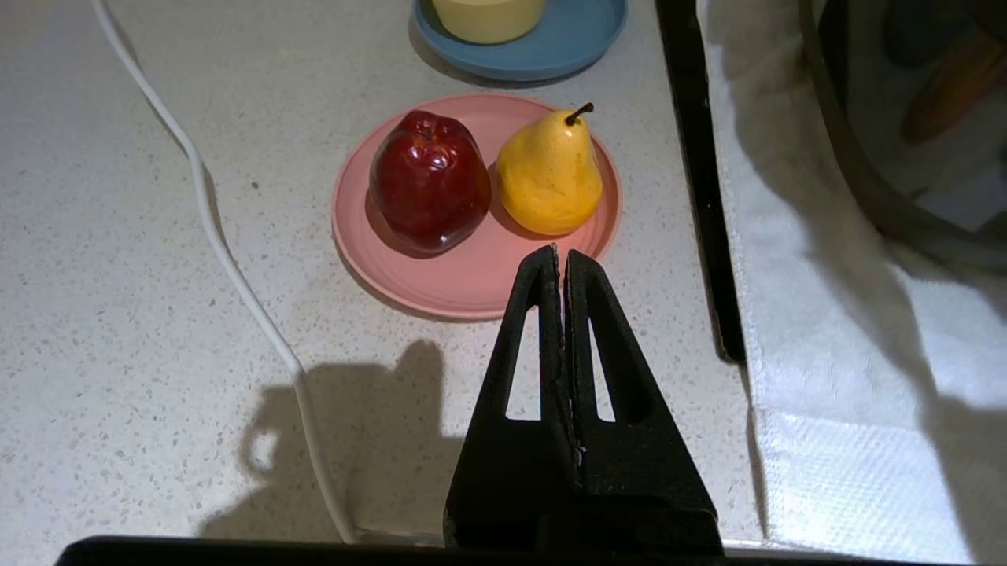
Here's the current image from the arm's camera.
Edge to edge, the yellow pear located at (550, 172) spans 7 cm.
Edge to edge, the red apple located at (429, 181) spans 8 cm.
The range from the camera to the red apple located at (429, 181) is 29 cm.
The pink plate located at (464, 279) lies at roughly 35 cm from the camera.
